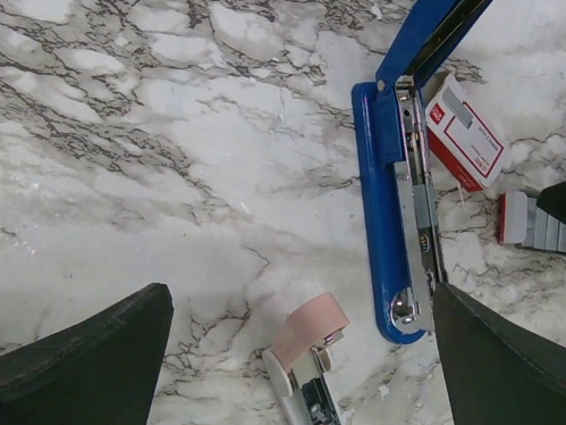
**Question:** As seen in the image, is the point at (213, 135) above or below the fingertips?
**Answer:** Above

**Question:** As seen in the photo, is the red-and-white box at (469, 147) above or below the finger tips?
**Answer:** Above

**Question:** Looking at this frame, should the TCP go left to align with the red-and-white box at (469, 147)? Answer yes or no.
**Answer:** No

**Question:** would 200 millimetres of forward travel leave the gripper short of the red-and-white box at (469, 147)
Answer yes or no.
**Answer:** No

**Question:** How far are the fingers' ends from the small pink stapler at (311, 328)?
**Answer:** 49 millimetres

